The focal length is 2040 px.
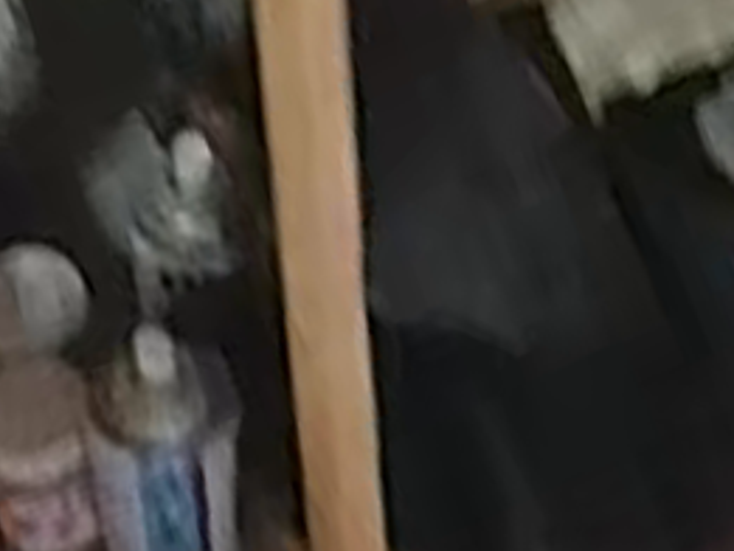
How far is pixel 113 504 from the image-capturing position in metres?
0.86

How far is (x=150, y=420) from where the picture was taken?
0.82m

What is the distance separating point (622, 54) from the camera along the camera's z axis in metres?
0.79

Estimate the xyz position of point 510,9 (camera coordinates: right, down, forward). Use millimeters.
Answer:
(56, -104, 798)

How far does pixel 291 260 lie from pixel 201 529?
0.21 metres

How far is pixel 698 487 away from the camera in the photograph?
800 mm

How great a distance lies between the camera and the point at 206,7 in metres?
1.01

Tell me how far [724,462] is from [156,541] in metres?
0.25

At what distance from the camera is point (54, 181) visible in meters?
0.99

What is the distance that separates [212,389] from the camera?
0.84 m

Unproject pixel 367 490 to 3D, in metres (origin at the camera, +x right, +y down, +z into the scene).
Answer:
(0.000, 0.077, 0.726)

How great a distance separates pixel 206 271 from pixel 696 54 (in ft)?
0.83

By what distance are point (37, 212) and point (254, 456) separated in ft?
0.57

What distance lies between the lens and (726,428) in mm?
798

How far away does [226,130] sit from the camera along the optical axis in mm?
1027

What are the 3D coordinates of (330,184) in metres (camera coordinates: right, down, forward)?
(-0.012, -0.031, 0.694)
